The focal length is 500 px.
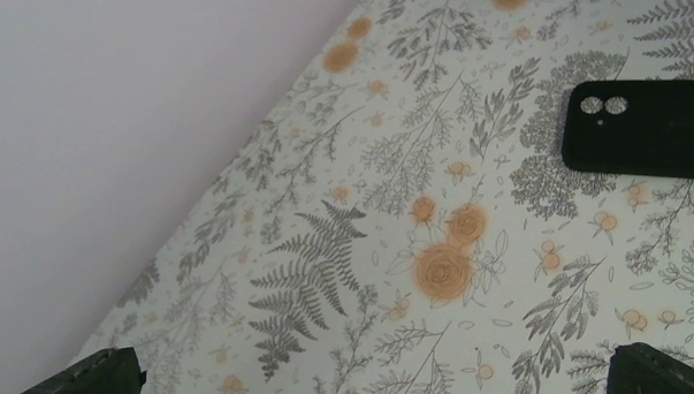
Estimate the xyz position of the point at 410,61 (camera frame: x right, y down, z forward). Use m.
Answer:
(0.062, -0.132, 0.483)

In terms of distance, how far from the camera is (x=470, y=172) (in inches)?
15.82

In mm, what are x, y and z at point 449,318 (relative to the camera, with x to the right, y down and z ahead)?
(74, 87, 357)

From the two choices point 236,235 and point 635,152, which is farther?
point 236,235

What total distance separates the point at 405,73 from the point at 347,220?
0.518 ft

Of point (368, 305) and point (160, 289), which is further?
point (160, 289)

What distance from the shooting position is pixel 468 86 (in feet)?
1.444

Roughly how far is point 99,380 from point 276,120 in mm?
454

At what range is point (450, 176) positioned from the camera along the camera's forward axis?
408mm

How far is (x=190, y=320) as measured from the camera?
45.4cm

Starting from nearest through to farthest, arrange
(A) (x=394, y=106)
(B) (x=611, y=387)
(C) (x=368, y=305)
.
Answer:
(B) (x=611, y=387)
(C) (x=368, y=305)
(A) (x=394, y=106)

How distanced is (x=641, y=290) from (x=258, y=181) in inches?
13.39

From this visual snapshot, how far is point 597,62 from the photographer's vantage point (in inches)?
15.63

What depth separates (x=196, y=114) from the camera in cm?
47.9

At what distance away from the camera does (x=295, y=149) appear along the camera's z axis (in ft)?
1.620

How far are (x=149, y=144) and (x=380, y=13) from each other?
0.272 m

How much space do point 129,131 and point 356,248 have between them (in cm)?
22.2

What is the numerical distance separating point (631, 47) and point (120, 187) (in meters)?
0.453

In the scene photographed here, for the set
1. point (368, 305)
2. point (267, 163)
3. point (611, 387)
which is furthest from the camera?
point (267, 163)

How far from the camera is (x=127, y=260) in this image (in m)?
0.499

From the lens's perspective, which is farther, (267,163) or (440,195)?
(267,163)

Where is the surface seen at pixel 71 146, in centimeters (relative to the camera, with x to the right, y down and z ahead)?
(-22.3, -4.1, 40.9)

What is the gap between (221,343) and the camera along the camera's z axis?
1.406ft
